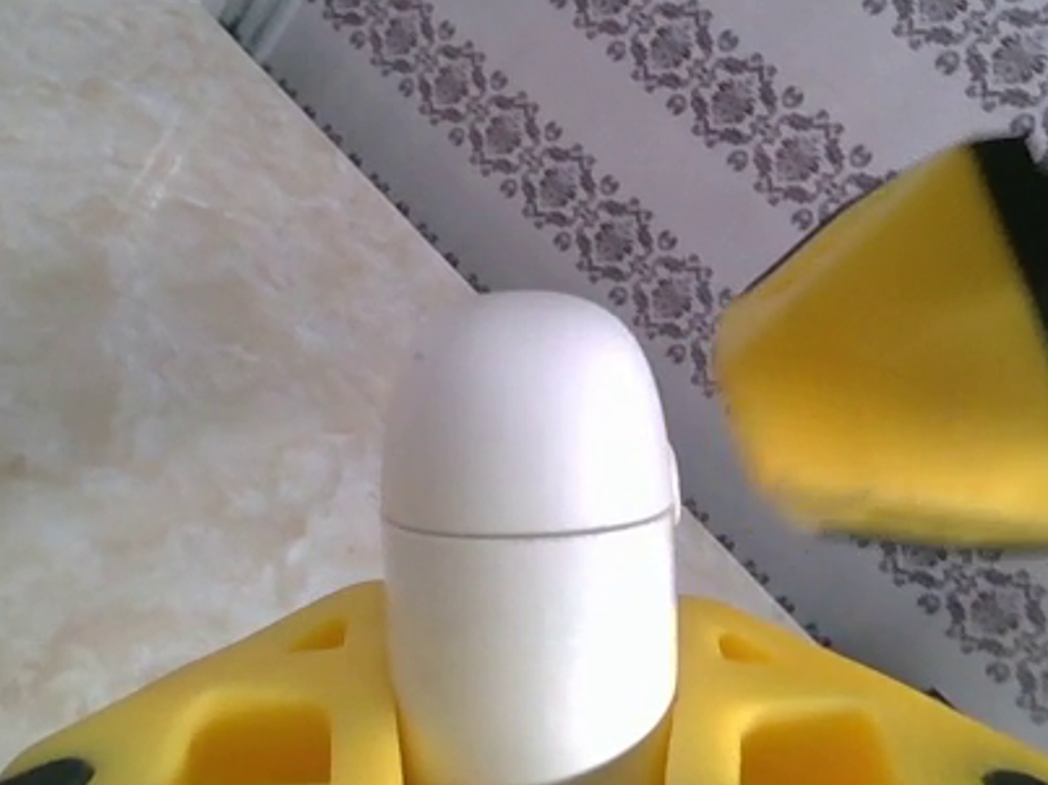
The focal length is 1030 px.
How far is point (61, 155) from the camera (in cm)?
54.0
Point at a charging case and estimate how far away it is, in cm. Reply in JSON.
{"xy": [527, 509], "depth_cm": 6.4}
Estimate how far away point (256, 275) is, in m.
0.569
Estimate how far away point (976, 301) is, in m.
0.135
